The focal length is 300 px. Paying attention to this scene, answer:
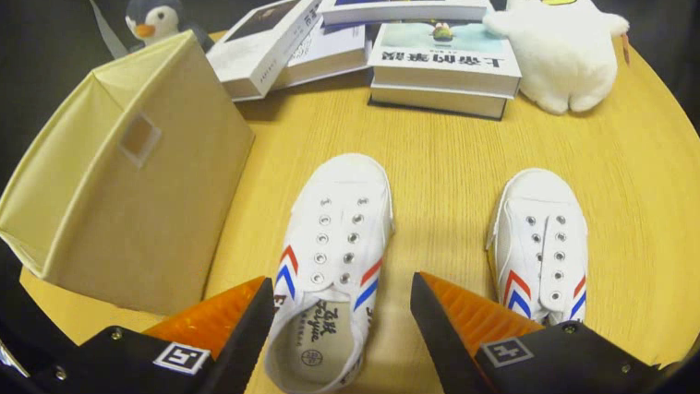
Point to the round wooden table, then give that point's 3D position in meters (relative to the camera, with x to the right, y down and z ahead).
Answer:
(442, 168), at (0.097, -0.033, 0.306)

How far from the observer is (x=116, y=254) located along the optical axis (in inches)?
6.60

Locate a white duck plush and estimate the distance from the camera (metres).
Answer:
(562, 48), 0.233 metres

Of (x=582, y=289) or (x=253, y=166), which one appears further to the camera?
(x=253, y=166)

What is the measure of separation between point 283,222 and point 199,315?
0.670ft

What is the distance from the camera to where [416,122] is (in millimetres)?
345

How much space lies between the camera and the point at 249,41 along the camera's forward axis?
371 millimetres

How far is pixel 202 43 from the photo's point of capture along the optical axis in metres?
0.405

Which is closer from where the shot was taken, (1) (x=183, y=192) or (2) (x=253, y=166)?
(1) (x=183, y=192)

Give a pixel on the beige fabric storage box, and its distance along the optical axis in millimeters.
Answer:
(128, 177), 179 millimeters

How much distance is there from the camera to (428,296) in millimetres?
132

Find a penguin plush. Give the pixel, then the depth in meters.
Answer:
(153, 16), 0.315 meters

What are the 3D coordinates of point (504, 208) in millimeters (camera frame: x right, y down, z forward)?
(127, 14, 228)

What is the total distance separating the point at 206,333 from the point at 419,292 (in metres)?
0.103

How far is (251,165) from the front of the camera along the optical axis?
35.6 centimetres

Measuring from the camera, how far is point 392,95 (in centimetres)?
34.5

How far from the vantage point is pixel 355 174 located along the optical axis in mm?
264

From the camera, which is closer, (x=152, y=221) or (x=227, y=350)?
(x=227, y=350)

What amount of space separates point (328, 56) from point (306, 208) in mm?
230

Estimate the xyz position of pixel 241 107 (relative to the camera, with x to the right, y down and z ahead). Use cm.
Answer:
(-16.6, -15.4, 42.3)

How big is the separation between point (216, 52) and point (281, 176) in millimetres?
276
